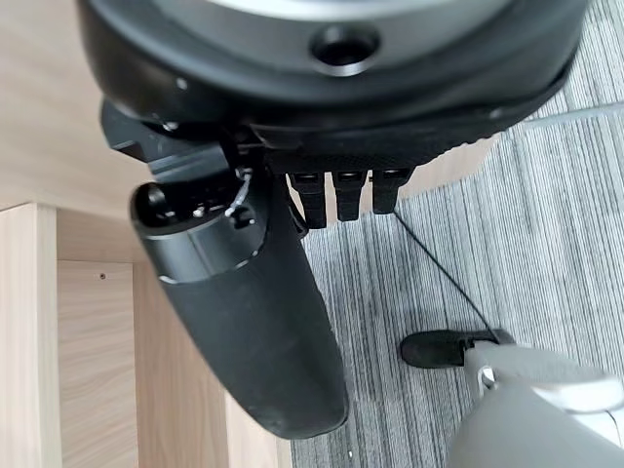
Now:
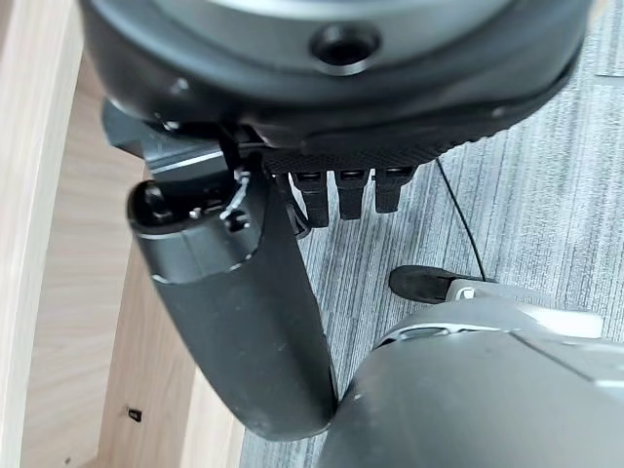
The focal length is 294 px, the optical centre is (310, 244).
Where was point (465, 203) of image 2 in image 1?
[447, 262]
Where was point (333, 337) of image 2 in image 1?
[364, 427]
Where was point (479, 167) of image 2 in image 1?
[447, 226]
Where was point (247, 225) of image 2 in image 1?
moved
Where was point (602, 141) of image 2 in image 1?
[551, 178]
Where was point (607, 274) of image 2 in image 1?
[604, 297]
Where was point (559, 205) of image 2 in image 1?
[534, 243]
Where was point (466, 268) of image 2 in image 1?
[470, 324]
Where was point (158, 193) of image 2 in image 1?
on the gripper
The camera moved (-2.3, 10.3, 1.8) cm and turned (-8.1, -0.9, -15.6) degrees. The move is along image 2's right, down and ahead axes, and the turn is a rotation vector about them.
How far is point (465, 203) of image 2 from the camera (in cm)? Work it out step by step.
Same point in image 1: (447, 262)
Lens distortion: small
With the camera's turn undone = (447, 262) rotated by (8.1, 0.9, 15.6) degrees = (447, 258)
Parallax in y = 258 - 203 = 55 px
Pixels from centre = 258 - 244 = 14 px
Depth = (focal length * move down - pixels from centre * move ahead) / parallax = (294 * 10.3 - 14 * 1.8) / 55 = (3028.2 - 25.2) / 55 = 3003 / 55 = 54.6 cm
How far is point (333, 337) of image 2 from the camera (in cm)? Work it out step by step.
Same point in image 1: (364, 427)
Lens distortion: small
With the camera's turn undone = (364, 427) rotated by (8.1, 0.9, 15.6) degrees = (322, 382)
Parallax in y = 382 - 337 = 45 px
Pixels from centre = 382 - 244 = 138 px
Depth = (focal length * move down - pixels from centre * move ahead) / parallax = (294 * 10.3 - 138 * 1.8) / 45 = (3028.2 - 248.4) / 45 = 2779.8 / 45 = 61.8 cm
